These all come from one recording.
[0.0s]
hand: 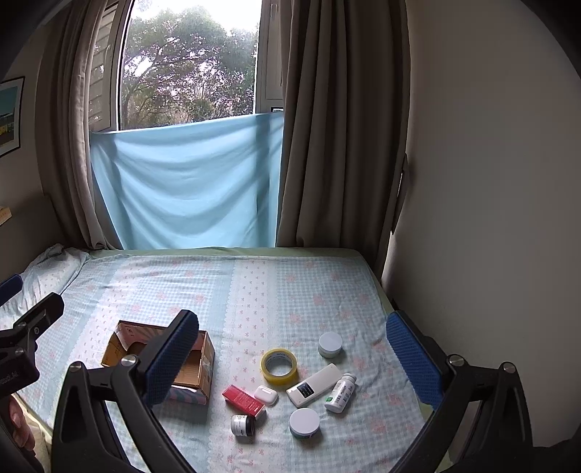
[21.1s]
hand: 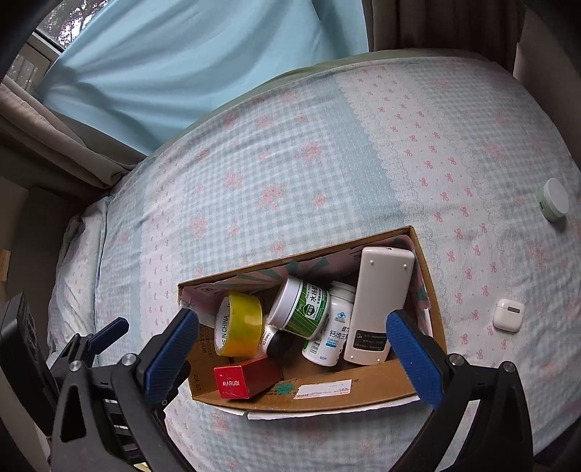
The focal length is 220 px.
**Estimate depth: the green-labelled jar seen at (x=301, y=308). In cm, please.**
27.4

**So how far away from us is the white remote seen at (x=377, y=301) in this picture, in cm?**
24.1

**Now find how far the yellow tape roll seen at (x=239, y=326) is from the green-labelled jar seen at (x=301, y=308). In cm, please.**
9.8

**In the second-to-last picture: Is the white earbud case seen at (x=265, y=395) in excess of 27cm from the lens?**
Yes.

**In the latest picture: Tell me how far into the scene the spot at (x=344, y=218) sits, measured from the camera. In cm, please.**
37.4

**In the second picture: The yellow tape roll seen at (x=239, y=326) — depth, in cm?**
30.2

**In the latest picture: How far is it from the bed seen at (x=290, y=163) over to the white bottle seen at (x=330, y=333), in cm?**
33.9

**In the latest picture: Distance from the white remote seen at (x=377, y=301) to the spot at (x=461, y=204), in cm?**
24.7

